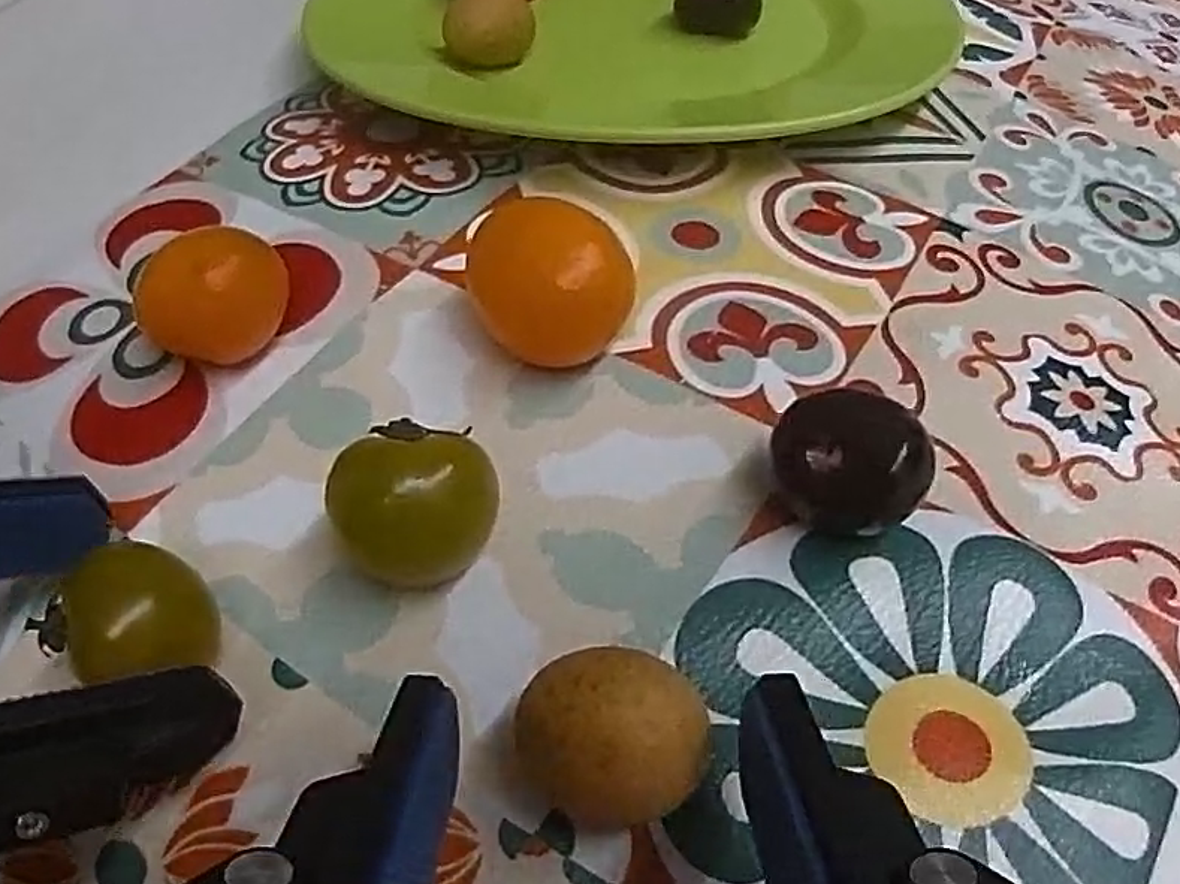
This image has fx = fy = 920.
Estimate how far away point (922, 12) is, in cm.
27.2
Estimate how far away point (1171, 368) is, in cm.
19.2
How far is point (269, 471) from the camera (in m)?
0.17
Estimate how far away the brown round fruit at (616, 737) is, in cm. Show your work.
Real size ≈ 2.6 cm
Opposite edges: (515, 737), (708, 737)
Size in pixels = 708 - 515 = 193 px
Distance from the camera = focal length * real size / size in pixels = 920 * 2.6 / 193 = 12.4 cm
